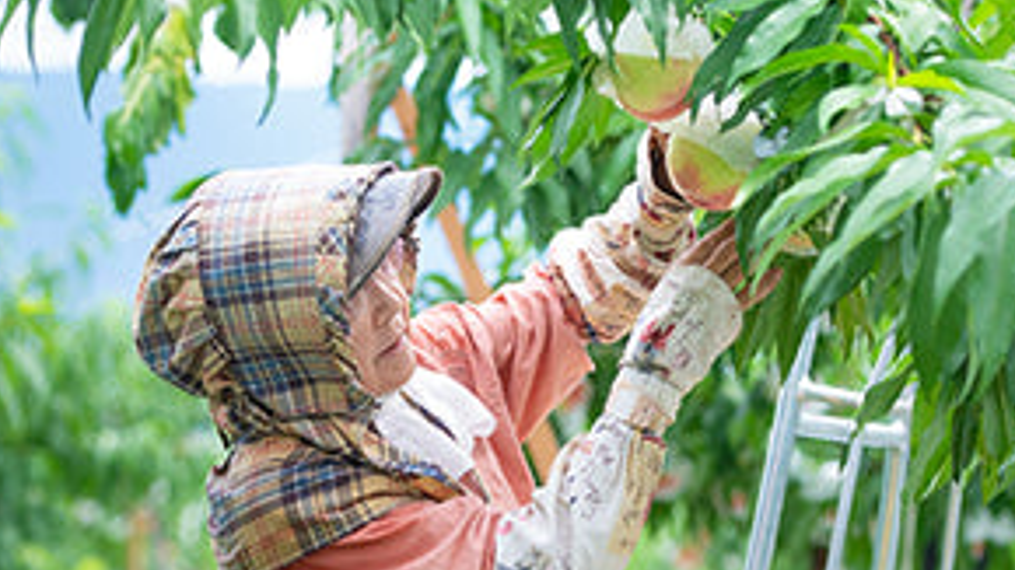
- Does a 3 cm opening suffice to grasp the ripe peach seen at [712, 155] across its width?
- nope
